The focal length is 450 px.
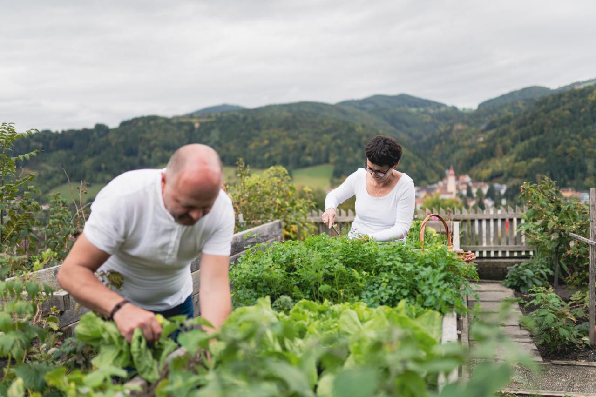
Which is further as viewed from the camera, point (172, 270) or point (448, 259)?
point (448, 259)

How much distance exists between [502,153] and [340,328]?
52.5m

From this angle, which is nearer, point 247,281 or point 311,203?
point 247,281

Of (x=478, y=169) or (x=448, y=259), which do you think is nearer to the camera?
(x=448, y=259)

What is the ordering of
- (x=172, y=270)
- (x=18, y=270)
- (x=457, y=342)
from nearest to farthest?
(x=457, y=342) → (x=172, y=270) → (x=18, y=270)

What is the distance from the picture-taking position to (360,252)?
2.68 meters

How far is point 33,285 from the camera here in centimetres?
176

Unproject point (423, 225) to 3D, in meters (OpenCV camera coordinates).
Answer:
(0.92, 0.20, 3.27)

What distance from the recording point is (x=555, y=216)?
6.66m

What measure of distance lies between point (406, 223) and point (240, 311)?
7.05 ft

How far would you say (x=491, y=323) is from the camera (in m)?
1.03

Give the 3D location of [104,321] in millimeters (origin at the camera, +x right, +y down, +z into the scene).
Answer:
(-717, 454, 1651)

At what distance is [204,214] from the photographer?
1.64 m

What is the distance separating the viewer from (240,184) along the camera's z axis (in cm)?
777

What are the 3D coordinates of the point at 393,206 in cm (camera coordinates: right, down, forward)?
(77, 7, 359)

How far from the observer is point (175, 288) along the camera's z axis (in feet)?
6.99

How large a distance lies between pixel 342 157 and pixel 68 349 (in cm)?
5178

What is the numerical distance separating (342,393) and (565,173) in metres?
43.0

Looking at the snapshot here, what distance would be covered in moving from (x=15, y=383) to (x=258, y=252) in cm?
171

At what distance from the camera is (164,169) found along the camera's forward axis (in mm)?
1896

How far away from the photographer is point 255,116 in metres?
61.9

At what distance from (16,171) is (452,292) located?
369 cm

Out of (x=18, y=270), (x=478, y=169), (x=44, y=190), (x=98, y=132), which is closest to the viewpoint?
(x=18, y=270)
